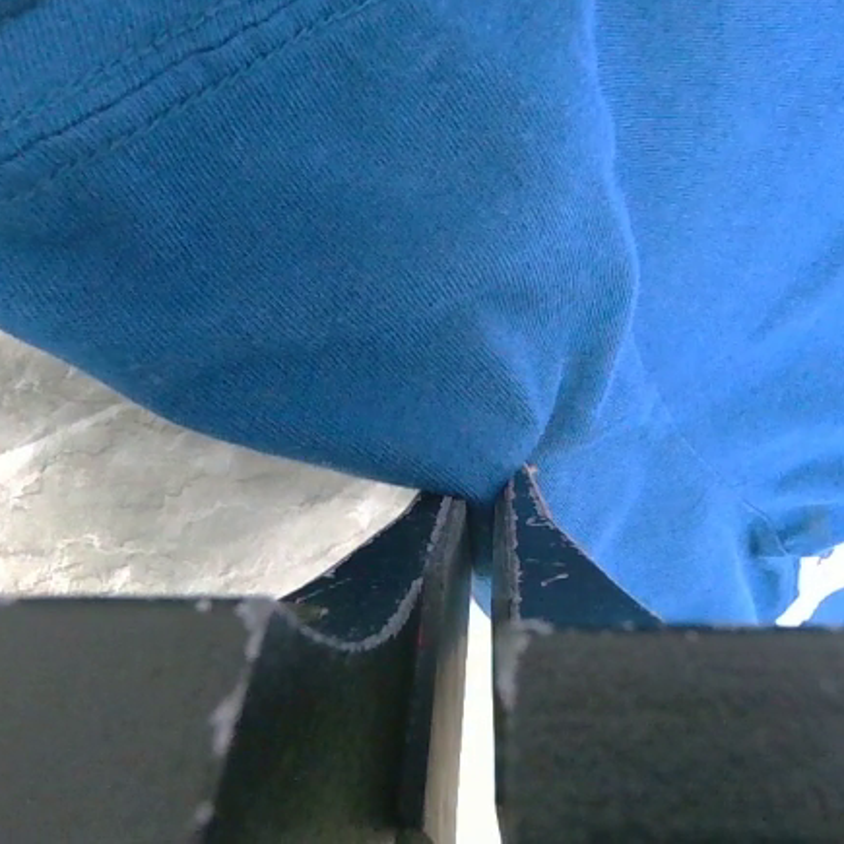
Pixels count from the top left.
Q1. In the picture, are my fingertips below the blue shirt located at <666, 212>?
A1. Yes.

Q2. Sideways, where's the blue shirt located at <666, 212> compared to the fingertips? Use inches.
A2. 1.4in to the right.

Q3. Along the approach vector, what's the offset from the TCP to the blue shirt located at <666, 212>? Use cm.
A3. About 4.8cm.

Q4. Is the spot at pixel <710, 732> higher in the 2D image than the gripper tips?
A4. No.

